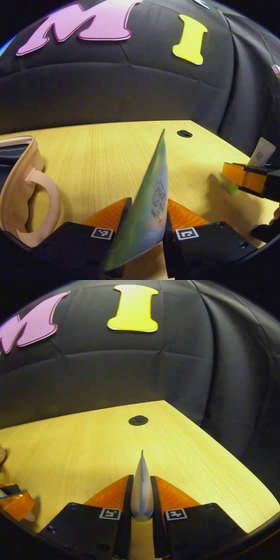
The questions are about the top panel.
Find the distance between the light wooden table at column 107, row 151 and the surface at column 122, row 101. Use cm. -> 18.3 cm.
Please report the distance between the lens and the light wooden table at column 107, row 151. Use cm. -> 27.8 cm.
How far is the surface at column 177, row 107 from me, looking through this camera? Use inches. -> 17.2 in.
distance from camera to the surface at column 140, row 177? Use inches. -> 8.7 in.
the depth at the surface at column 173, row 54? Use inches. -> 11.9 in.
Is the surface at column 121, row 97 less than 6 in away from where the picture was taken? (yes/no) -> No.
